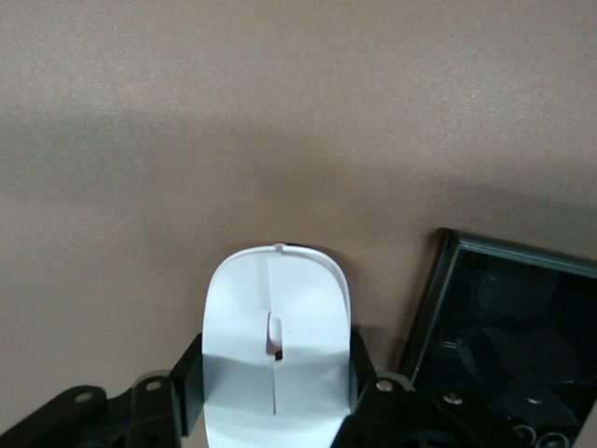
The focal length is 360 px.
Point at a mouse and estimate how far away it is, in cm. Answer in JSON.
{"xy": [276, 350], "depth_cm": 13.3}
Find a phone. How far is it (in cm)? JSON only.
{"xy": [504, 346], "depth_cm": 13.2}
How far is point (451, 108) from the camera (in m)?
0.128
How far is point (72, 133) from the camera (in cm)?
13.5
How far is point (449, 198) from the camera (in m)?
0.135
